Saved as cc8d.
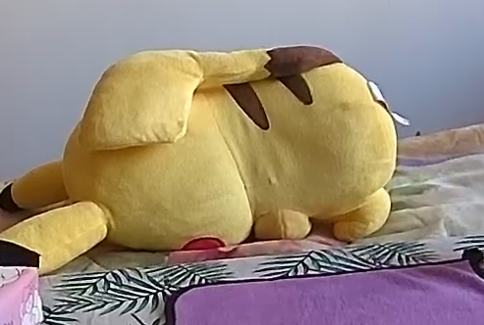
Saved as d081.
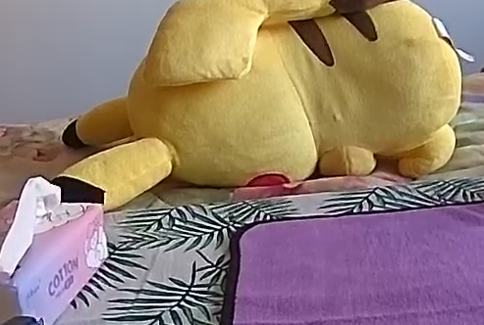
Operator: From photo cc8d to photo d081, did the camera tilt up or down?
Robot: Down.
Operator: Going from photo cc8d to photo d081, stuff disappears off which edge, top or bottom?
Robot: Top.
